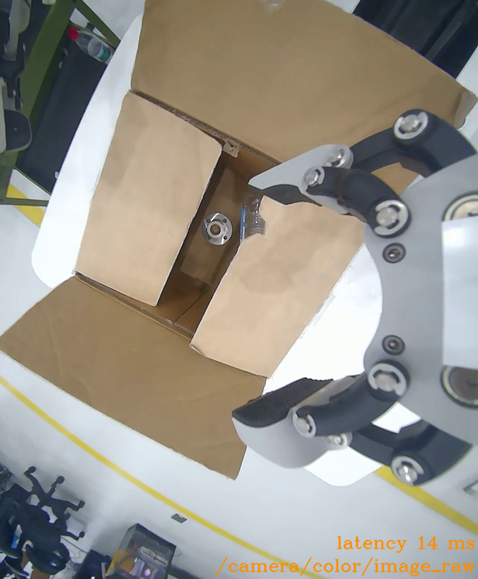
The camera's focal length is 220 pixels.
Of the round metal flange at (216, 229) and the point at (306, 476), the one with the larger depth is the point at (306, 476).
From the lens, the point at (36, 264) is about 480 millimeters away.
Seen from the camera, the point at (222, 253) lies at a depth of 413 millimeters.
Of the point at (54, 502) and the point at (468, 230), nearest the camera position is the point at (468, 230).
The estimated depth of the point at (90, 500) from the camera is 1866 millimeters.
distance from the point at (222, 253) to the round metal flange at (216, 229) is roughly 46 millimeters
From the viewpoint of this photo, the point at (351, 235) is 223 millimeters away.
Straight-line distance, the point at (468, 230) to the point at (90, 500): 3060 millimeters.
